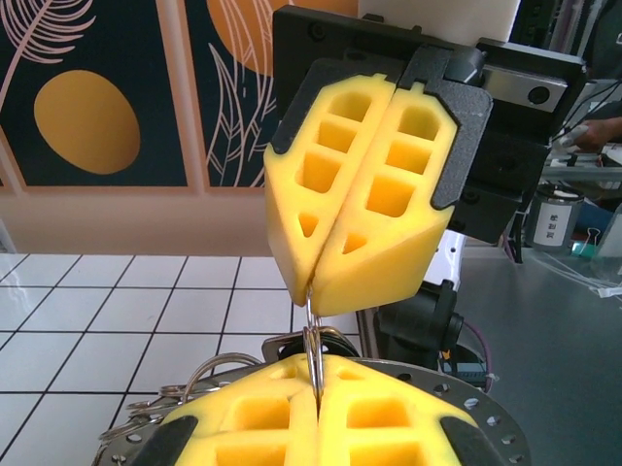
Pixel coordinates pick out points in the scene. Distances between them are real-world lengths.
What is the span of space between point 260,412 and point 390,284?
0.150ft

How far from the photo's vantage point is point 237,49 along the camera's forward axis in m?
0.597

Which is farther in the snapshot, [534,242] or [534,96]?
[534,242]

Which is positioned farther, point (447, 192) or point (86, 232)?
point (86, 232)

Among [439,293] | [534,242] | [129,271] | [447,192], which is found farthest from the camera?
[534,242]

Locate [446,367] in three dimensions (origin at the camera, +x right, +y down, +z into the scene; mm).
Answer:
(175, 168, 487)

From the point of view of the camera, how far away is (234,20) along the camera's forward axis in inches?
22.65

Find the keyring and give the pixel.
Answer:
(311, 334)

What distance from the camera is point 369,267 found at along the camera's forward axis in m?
0.090

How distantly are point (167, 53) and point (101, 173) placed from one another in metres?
0.260

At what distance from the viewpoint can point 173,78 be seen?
62.1 centimetres

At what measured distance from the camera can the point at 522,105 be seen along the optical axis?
12.5cm

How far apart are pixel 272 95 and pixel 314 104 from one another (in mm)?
563

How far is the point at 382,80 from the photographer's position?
0.110 m

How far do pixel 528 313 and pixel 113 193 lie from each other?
29.65 inches

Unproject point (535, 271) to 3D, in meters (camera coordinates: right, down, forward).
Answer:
(0.405, 0.065, 0.681)

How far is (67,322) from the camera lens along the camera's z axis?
0.569 metres

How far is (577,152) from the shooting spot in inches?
45.69
